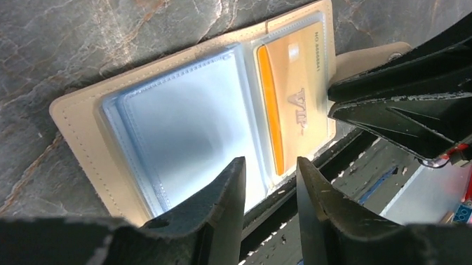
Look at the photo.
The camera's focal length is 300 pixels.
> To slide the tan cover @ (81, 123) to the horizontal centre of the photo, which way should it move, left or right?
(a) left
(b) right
b
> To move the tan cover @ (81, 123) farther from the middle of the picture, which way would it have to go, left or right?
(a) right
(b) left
b
